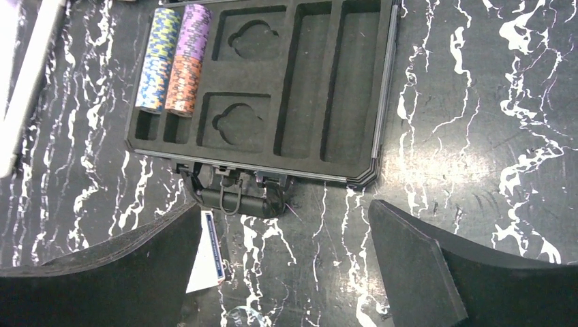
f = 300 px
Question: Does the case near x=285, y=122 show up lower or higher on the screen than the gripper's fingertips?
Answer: Higher.

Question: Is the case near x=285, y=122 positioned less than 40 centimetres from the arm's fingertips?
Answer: Yes.

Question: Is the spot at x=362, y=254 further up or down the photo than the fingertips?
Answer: Down.

